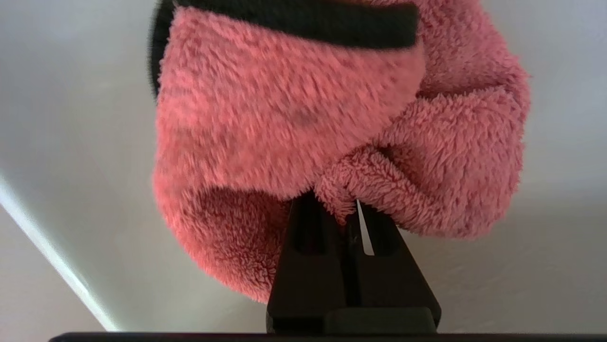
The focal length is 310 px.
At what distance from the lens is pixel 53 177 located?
11.4 cm

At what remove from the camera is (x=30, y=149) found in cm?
10.9

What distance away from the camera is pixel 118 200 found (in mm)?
127

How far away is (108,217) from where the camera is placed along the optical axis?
12.7 centimetres

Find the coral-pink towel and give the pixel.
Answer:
[293, 118]

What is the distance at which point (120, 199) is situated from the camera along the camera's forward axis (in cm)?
12.7

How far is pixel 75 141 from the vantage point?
113mm

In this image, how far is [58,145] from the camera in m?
0.11

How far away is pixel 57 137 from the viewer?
110 mm

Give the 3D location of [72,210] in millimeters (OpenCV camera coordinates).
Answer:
(-91, 14, 121)
